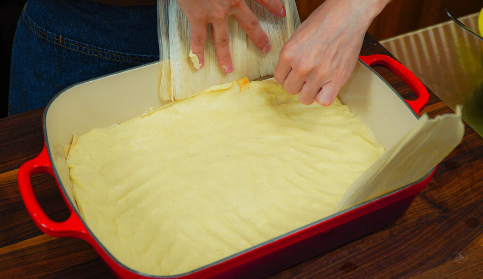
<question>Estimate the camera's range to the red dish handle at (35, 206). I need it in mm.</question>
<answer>About 597 mm.</answer>
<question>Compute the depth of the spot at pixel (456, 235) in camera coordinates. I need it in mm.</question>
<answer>About 659 mm.</answer>
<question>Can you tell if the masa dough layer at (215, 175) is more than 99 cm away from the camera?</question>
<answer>No.</answer>
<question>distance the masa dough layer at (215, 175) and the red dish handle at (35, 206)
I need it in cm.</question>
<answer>About 20.9 cm.</answer>
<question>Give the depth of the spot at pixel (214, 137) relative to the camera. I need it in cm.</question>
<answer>About 76.4 cm.</answer>
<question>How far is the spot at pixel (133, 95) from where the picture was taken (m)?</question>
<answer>About 0.751 m.</answer>
